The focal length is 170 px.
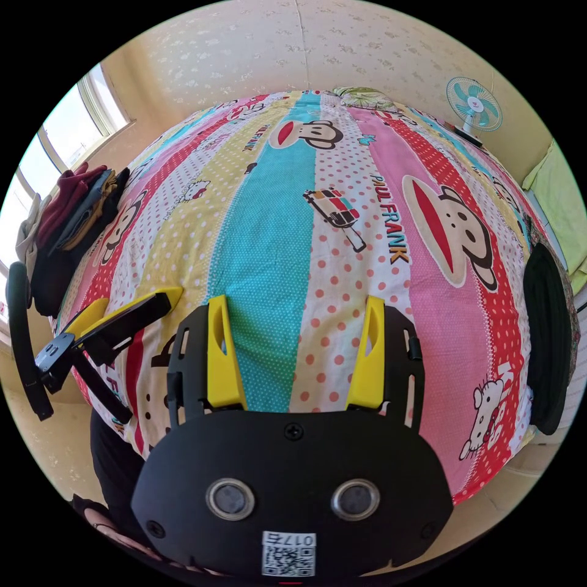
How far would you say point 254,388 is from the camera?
13.1 cm

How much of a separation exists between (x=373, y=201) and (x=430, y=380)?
0.224 m

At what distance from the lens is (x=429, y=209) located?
183mm

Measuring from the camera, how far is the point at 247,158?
0.260m

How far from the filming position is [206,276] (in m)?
0.169

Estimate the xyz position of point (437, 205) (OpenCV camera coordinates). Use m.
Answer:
(0.217, -0.144, 0.184)

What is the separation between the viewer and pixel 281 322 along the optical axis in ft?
0.491

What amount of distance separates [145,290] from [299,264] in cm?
19.8

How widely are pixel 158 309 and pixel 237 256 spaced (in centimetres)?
10.0

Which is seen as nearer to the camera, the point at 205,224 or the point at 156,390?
the point at 156,390

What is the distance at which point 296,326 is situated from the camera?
14.8cm

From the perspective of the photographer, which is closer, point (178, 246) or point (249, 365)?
point (249, 365)

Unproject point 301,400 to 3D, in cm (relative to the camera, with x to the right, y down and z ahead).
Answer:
(0.5, 8.2, 12.6)

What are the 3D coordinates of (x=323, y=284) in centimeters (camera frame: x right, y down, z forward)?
(2.6, -1.5, 16.1)

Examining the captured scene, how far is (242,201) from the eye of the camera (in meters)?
0.207

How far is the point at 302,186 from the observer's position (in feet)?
0.705

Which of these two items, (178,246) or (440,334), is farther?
(178,246)

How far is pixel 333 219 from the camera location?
0.622ft

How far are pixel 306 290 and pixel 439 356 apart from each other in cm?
14.2

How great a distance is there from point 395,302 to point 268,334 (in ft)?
0.400

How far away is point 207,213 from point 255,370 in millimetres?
214
